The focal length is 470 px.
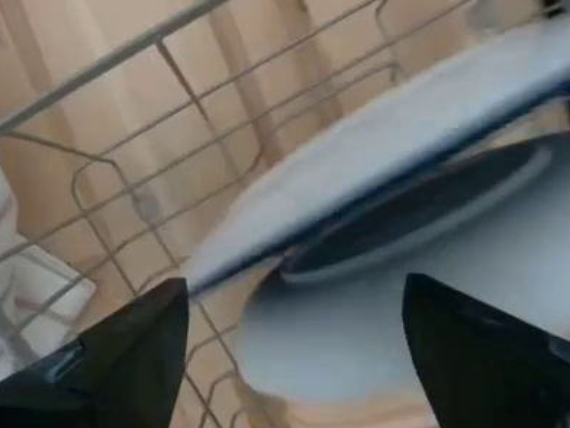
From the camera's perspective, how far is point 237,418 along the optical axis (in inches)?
12.98

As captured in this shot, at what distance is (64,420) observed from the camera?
0.049 metres

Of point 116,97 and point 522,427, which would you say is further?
point 116,97

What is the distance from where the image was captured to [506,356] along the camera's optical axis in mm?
71

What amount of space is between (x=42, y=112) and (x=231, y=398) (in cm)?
22.9

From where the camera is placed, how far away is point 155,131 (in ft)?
0.968

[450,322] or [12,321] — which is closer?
[450,322]

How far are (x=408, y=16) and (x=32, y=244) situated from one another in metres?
0.282

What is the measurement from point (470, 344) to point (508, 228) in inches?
3.57

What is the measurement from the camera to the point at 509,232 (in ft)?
0.517

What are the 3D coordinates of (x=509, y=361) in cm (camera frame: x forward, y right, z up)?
(7.1, 3.3, -2.2)

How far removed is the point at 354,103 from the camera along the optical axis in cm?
30.7

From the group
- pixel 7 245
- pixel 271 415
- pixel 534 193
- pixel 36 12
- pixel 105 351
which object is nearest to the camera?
pixel 105 351

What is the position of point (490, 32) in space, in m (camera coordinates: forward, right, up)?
(0.311, 0.130, 0.115)

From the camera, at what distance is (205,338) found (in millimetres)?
318

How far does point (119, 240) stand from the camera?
30.2 centimetres

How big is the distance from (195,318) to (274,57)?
0.179 metres

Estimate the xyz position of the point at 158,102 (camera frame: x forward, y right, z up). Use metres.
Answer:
(0.293, -0.080, 0.070)

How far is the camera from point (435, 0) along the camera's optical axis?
0.305 metres

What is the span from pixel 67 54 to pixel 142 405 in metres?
0.270

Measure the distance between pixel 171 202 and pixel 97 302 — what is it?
0.084 m

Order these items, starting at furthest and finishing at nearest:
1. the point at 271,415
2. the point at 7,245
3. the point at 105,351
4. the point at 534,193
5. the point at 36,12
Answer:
the point at 271,415 > the point at 36,12 > the point at 7,245 > the point at 534,193 > the point at 105,351
